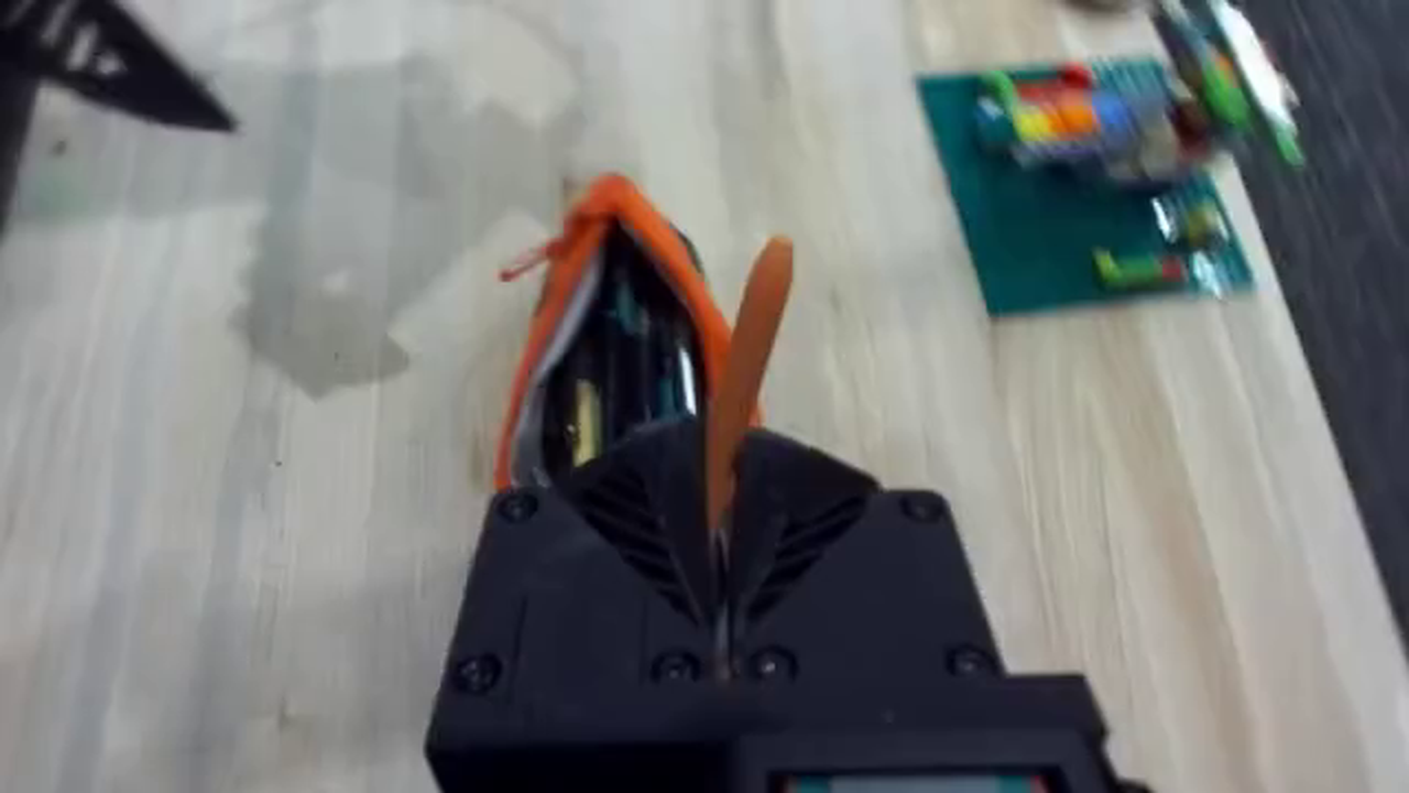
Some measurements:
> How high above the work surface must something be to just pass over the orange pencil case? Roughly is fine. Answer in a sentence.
It reaches 10 cm.
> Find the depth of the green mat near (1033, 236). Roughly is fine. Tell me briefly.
Somewhere near 46 cm.
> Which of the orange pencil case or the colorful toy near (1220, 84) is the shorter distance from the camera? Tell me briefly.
The orange pencil case, it seems.
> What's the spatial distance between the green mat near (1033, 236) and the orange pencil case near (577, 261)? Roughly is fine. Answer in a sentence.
It comes to 27 cm.
